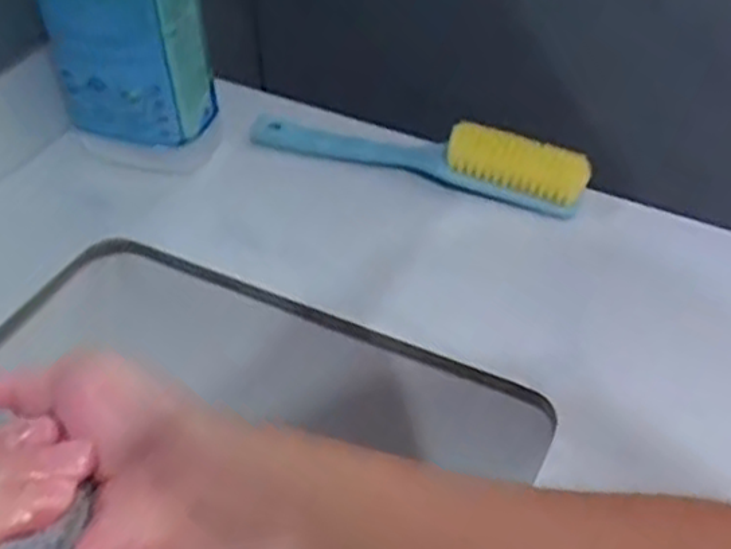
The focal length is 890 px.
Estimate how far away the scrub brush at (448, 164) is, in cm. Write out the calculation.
Edge pixels: (260, 116), (582, 194)
True size across the view: about 21.7 cm
Apparent size = sqrt((582 - 260)^2 + (194 - 116)^2) = 331 px
Distance from the camera = focal length * true size / apparent size = 890 * 21.7 / 331 = 58.3 cm
